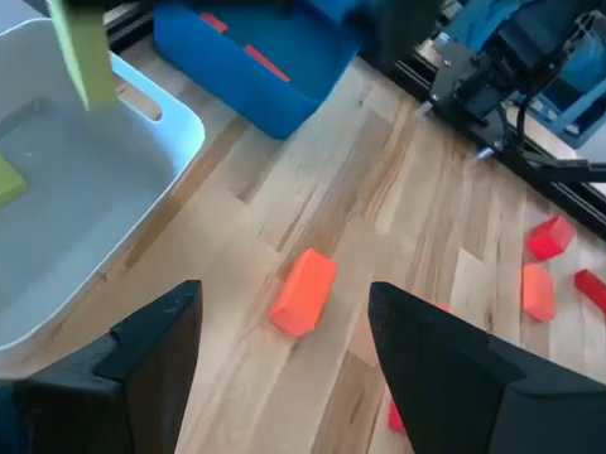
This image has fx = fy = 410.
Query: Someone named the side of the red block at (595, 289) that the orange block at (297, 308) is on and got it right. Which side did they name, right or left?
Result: Left.
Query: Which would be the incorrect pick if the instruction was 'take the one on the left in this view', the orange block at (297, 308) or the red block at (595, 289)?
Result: The red block.
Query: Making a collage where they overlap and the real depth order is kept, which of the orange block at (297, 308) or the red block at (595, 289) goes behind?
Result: The red block.
